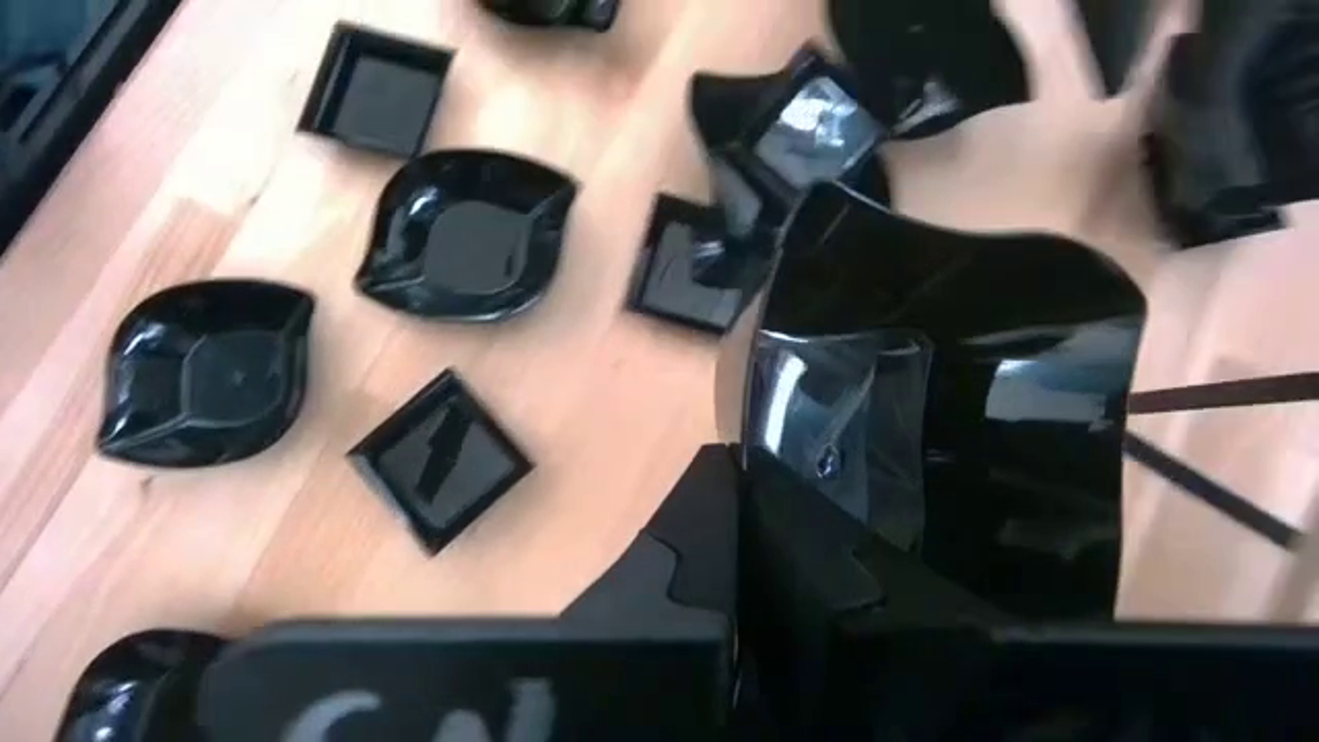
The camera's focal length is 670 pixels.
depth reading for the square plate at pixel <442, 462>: 319 mm
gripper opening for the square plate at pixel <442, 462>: 60 mm
